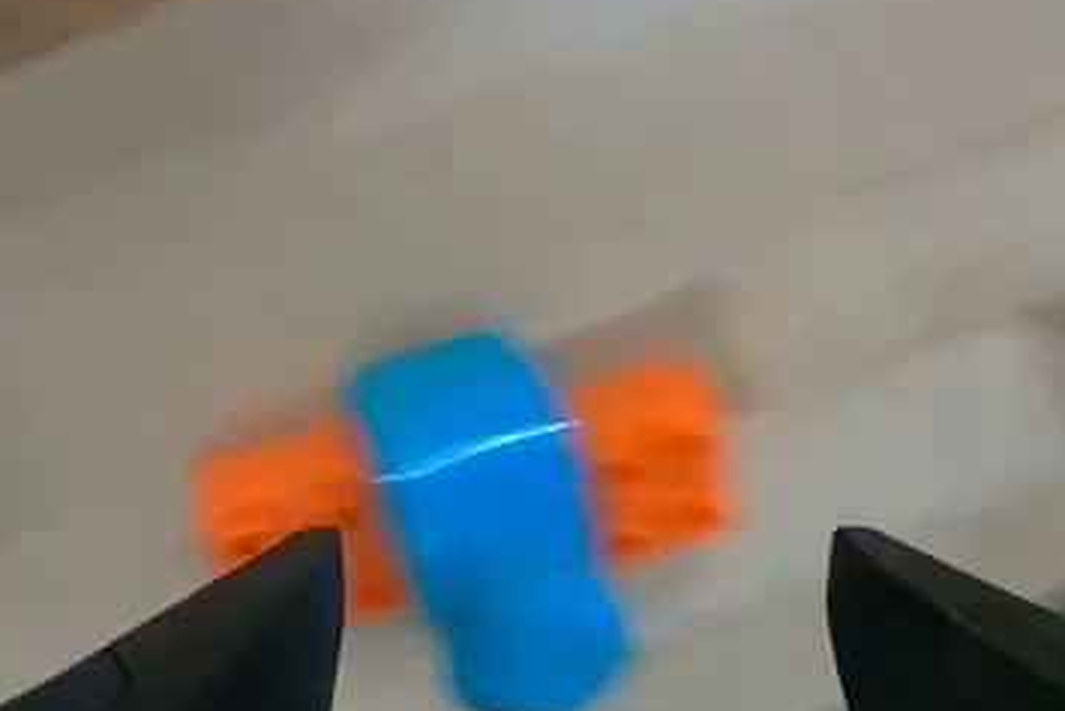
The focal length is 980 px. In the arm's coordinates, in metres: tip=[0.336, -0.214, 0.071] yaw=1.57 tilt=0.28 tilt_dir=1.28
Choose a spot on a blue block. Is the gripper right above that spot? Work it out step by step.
Blue block: pixel (487, 520)
Where the gripper would land: (470, 374)
Offset right in the image ~ -0.002 m
Offset up in the image ~ -0.019 m
Image right, in the arm's axes = (cos(yaw), sin(yaw)) = (cos(1.57), sin(1.57)) = (0.001, 1.000)
Image up, in the arm's axes = (-sin(yaw), cos(yaw)) = (-1.000, 0.001)
Move = offset right * image right + offset up * image up = -0.002 * (0.001, 1.000) + (-0.019) * (-1.000, 0.001) = (0.019, -0.002) m
New position = tip + move = (0.336, -0.214) + (0.019, -0.002) = (0.355, -0.216) m
Length of the move = sqrt(0.019**2 + (-0.002)**2) = 0.019 m
Lined up (within 0.02 m)? 0.019 < 0.02, so yes
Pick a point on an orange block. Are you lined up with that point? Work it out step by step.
Orange block: pixel (271, 487)
Where the gripper would land: (470, 374)
Offset right in the image ~ -0.035 m
Offset up in the image ~ -0.020 m
Image right, in the arm's axes = (cos(yaw), sin(yaw)) = (cos(1.57), sin(1.57)) = (0.001, 1.000)
Image up, in the arm's axes = (-sin(yaw), cos(yaw)) = (-1.000, 0.001)
Move = offset right * image right + offset up * image up = -0.035 * (0.001, 1.000) + (-0.020) * (-1.000, 0.001) = (0.020, -0.035) m
New position = tip + move = (0.336, -0.214) + (0.020, -0.035) = (0.356, -0.249) m
Length of the move = sqrt(0.020**2 + (-0.035)**2) = 0.040 m
Lined up (within 0.02 m)? 0.040 >= 0.02, so no
